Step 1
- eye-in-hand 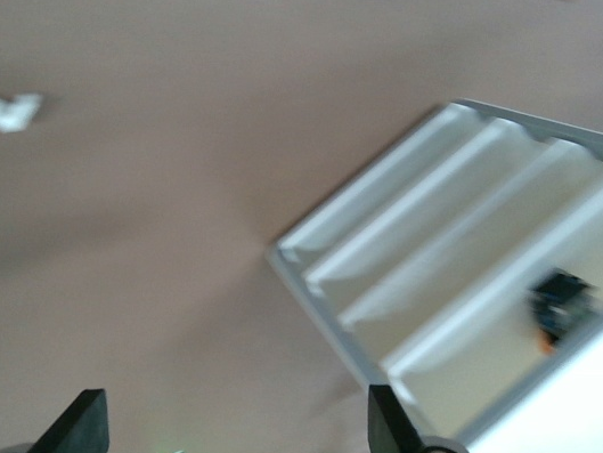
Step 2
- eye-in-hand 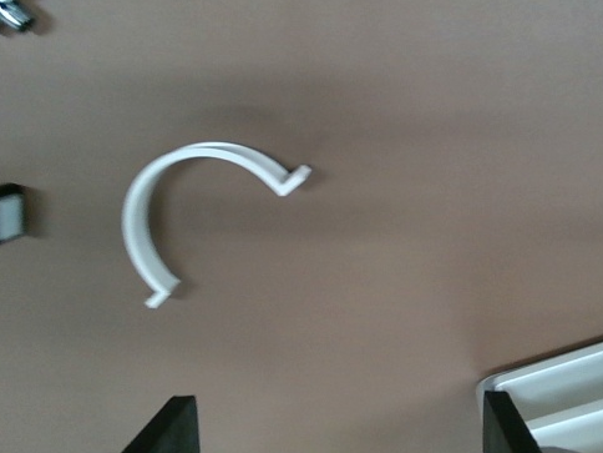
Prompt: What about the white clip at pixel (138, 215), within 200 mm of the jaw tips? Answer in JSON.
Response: {"value": false}

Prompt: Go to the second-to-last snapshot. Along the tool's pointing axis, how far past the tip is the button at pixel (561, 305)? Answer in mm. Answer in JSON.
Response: {"value_mm": 145}

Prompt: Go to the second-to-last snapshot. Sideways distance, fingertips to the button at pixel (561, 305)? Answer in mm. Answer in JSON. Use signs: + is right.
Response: {"right_mm": 217}

